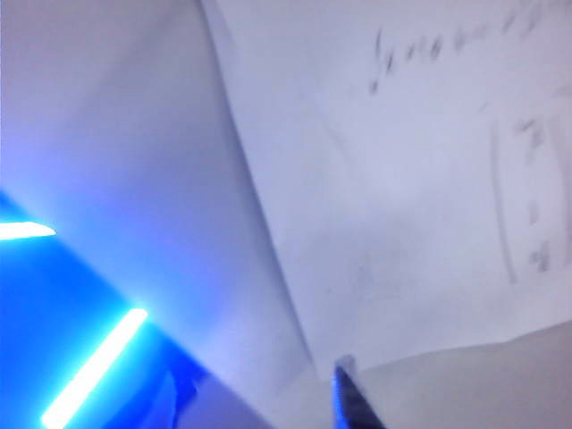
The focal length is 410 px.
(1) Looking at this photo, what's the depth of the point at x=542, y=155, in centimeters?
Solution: It's 12.4 cm away.
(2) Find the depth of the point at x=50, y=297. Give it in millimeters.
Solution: It's 131 mm away.
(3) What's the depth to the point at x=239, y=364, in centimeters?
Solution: Estimated at 13.5 cm.
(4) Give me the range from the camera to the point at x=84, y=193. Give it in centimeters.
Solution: Estimated at 12.6 cm.
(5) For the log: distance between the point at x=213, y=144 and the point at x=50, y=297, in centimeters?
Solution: Roughly 7.2 cm in a straight line.
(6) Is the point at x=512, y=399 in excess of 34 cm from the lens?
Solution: No
